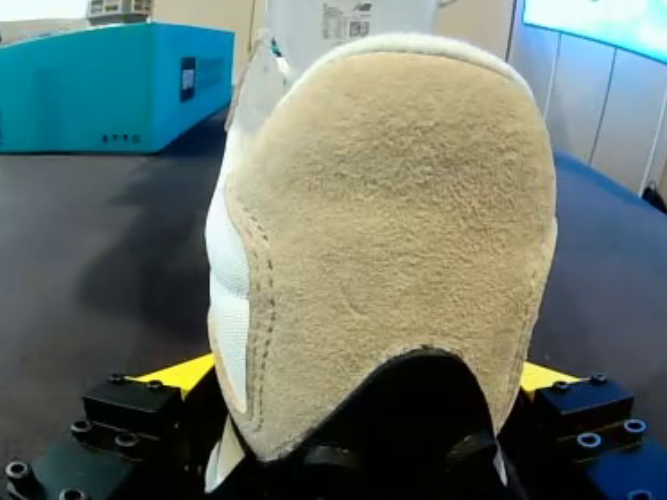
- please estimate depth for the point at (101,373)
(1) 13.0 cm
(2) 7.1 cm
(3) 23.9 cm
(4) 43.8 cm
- (1)
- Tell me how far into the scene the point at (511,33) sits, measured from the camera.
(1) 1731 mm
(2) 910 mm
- (1)
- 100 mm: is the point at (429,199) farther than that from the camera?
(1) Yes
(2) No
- (2)
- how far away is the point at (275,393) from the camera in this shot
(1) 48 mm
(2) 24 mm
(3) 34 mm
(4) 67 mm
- (4)
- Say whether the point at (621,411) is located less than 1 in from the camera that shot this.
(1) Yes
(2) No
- (2)
